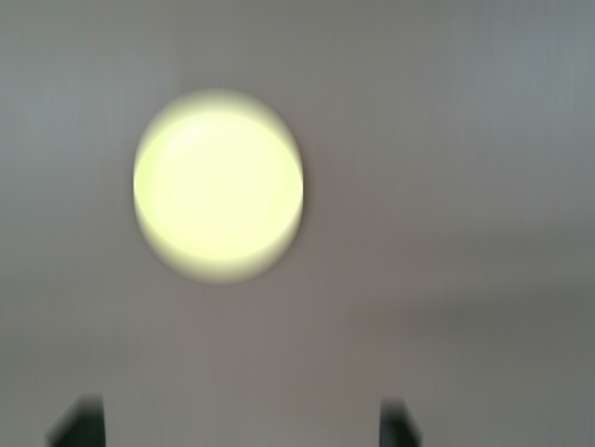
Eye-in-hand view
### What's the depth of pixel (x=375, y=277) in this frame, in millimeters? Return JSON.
{"estimate_mm": 541}

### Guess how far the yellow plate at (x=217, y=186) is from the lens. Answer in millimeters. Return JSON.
{"estimate_mm": 519}

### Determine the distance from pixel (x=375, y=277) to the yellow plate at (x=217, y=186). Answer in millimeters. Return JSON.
{"estimate_mm": 207}

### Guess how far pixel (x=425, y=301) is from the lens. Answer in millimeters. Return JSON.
{"estimate_mm": 545}

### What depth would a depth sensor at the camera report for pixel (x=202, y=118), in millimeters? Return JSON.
{"estimate_mm": 503}

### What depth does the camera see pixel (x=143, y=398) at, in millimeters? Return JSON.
{"estimate_mm": 564}

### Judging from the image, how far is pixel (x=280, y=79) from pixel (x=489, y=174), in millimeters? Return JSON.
{"estimate_mm": 251}

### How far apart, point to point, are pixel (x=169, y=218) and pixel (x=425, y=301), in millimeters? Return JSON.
{"estimate_mm": 310}

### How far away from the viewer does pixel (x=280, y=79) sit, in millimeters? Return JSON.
{"estimate_mm": 510}

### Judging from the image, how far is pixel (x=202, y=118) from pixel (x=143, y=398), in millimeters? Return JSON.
{"estimate_mm": 347}

